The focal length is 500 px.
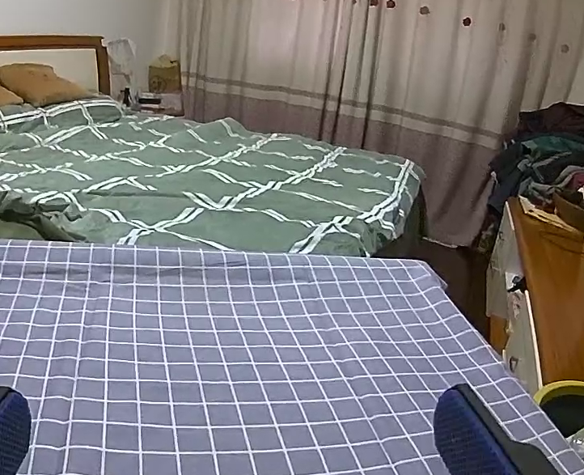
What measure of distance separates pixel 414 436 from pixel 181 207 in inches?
41.65

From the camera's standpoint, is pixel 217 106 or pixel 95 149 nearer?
pixel 95 149

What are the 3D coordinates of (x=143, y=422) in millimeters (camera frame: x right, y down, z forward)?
(-111, 142, 349)

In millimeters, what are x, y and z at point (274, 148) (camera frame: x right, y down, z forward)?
(-76, -409, 2274)

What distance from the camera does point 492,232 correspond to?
2.819m

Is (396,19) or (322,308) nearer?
(322,308)

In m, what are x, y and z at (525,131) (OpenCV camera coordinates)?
(1.316, -0.591, 2.530)

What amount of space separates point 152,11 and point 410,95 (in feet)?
6.569

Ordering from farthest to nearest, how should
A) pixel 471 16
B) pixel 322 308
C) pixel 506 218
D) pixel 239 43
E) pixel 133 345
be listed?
pixel 239 43, pixel 471 16, pixel 506 218, pixel 322 308, pixel 133 345

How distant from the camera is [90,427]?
0.330 m

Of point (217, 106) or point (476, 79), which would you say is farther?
point (217, 106)

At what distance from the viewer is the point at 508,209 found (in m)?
2.115

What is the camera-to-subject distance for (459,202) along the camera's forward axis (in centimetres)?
307.1

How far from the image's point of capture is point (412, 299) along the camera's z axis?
23.49 inches

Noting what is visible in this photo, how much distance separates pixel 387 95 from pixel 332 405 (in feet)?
9.724

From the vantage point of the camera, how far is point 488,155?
295.5 cm

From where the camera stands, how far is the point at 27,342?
0.408 metres

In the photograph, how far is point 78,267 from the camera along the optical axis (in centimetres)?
53.7

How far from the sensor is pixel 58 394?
354 millimetres

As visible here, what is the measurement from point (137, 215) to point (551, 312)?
3.485 feet

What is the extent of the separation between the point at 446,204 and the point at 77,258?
2860 millimetres

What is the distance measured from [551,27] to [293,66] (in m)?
1.772

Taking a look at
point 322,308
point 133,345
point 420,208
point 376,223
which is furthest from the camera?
point 420,208
